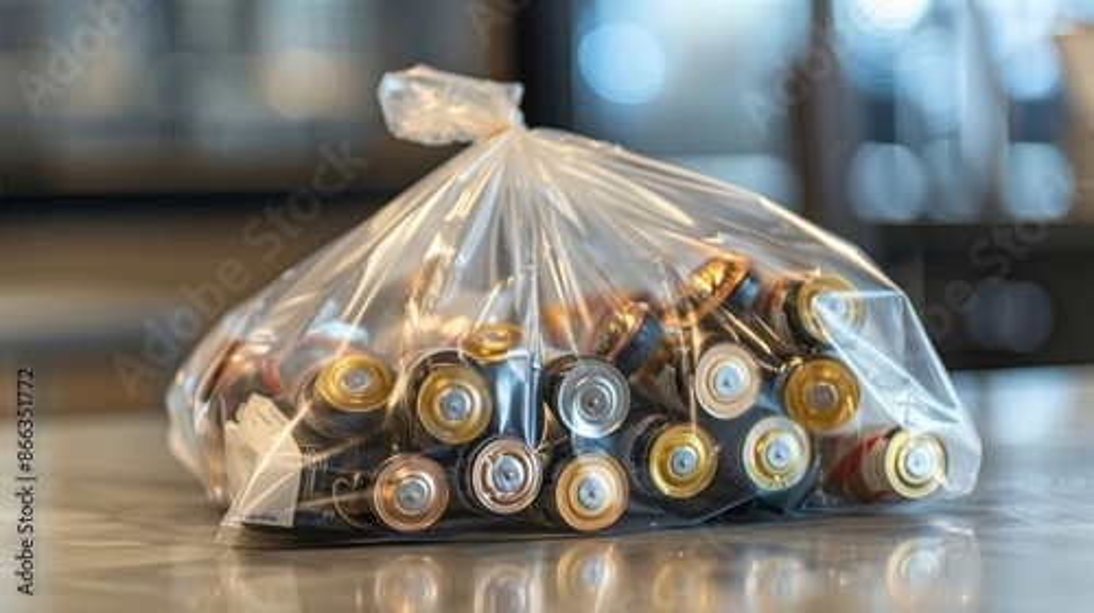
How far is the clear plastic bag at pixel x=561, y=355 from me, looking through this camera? ~17.4 in
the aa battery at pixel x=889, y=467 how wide ~0.5 in
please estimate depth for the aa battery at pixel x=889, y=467 ~17.8 in
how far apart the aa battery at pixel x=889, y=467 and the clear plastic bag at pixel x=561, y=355 ~2.7 in
